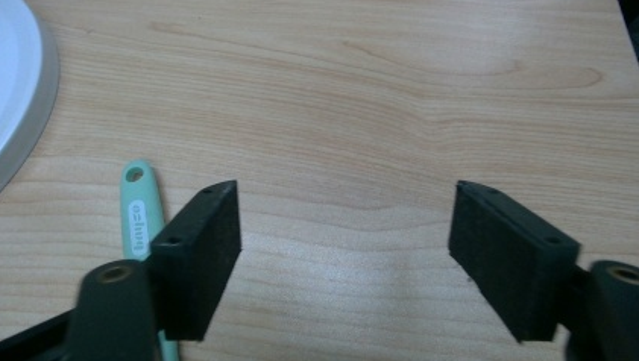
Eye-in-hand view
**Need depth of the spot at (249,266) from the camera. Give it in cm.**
14 cm

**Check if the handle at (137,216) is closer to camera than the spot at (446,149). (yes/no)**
yes

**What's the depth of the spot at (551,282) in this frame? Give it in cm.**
7 cm

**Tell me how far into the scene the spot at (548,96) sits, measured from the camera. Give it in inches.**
7 in

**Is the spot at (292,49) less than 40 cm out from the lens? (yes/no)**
yes

